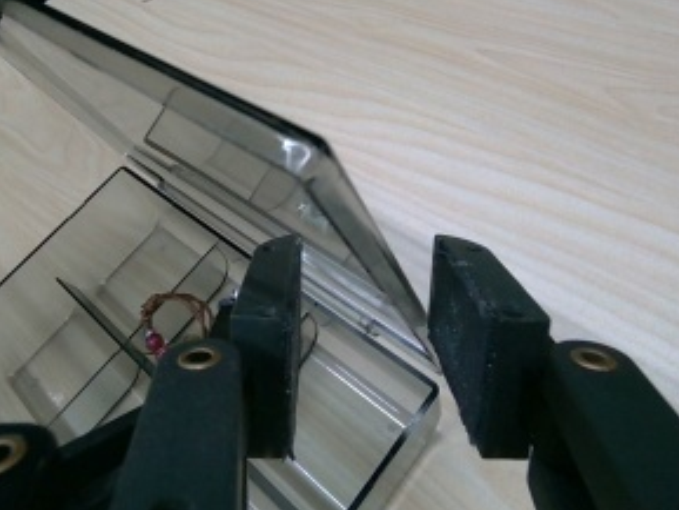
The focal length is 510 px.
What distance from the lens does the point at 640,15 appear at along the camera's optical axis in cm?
27.8

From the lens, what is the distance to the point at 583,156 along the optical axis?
0.24m

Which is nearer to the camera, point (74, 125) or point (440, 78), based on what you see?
point (440, 78)

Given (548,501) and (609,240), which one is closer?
(548,501)

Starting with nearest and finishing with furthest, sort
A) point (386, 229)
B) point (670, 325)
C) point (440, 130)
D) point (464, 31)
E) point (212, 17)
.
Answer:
point (670, 325) → point (386, 229) → point (440, 130) → point (464, 31) → point (212, 17)

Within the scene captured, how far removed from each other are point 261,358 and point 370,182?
20.1 centimetres

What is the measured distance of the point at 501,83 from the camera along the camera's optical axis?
0.28 m

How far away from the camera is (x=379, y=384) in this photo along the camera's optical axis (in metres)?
0.21

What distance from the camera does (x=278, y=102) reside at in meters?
0.31

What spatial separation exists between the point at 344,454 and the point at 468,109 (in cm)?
18.4

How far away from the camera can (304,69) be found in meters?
0.32

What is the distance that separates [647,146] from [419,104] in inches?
4.43

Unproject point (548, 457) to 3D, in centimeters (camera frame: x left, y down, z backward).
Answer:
(-2.8, 2.7, -7.0)

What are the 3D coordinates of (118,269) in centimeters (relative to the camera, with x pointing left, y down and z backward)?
(11.8, 0.8, -27.0)

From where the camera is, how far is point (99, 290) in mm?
266

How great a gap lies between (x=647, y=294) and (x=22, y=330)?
0.28m

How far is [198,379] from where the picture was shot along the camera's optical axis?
65 mm

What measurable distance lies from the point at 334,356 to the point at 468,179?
4.23 inches

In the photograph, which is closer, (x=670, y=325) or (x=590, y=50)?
(x=670, y=325)

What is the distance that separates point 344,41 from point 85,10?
248 millimetres

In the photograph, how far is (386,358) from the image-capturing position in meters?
0.17

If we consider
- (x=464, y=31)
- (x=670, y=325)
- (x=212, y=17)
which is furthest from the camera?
(x=212, y=17)

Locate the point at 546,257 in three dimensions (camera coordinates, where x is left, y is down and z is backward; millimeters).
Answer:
(-89, 1, -222)
